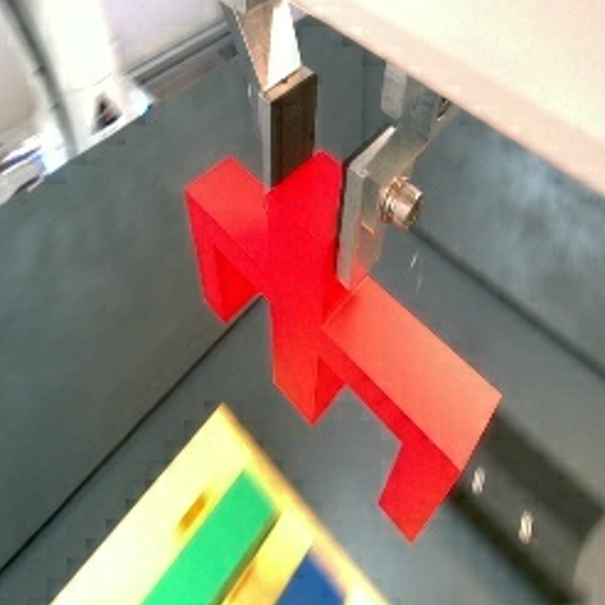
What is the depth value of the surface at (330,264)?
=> 14.5 centimeters
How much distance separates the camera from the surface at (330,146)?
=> 56.9 centimeters
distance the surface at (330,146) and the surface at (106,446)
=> 41.5 centimeters
